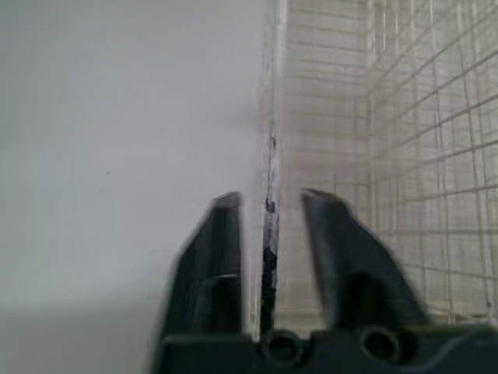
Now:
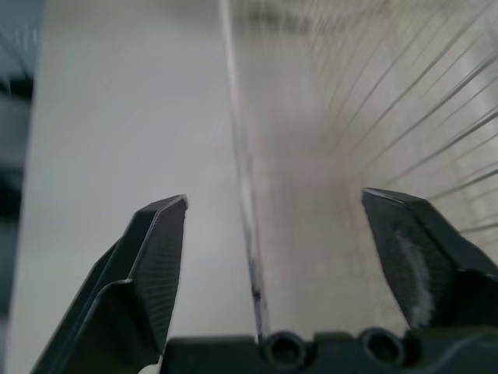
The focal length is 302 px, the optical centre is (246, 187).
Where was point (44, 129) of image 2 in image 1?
out of view
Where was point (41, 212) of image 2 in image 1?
out of view
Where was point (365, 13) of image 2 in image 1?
out of view
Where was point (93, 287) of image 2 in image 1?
on the gripper
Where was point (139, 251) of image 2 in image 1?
on the gripper
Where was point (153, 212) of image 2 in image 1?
on the gripper
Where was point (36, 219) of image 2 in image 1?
out of view
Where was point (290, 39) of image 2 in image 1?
out of view
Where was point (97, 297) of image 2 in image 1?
on the gripper
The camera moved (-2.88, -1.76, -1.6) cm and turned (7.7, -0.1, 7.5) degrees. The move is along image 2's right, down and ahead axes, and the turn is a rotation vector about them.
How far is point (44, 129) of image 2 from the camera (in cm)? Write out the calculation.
Same point in image 1: out of view, so can't triangulate
Depth ≈ 21.2 cm
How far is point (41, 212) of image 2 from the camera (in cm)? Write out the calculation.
Same point in image 1: out of view, so can't triangulate
Depth ≈ 19.6 cm
